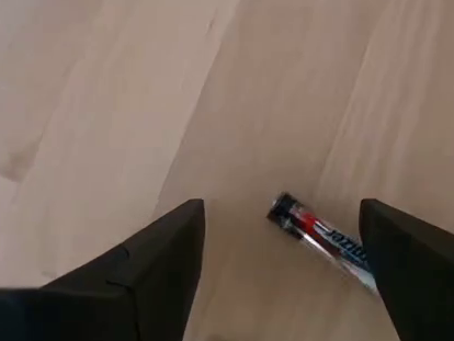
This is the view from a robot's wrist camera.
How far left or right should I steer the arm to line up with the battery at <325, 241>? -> I'd say 0.012 meters to the right.
